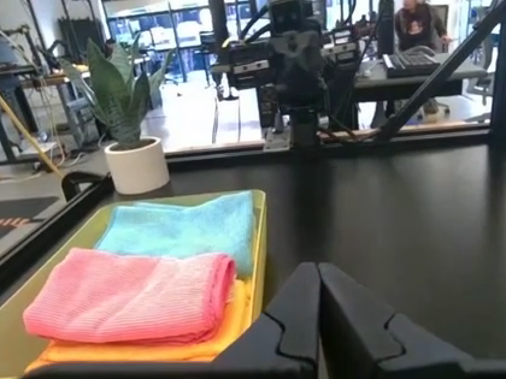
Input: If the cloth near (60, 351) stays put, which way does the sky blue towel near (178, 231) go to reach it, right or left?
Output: left
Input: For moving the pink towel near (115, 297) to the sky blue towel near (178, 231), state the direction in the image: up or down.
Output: up
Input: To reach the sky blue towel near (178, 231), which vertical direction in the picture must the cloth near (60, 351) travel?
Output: up
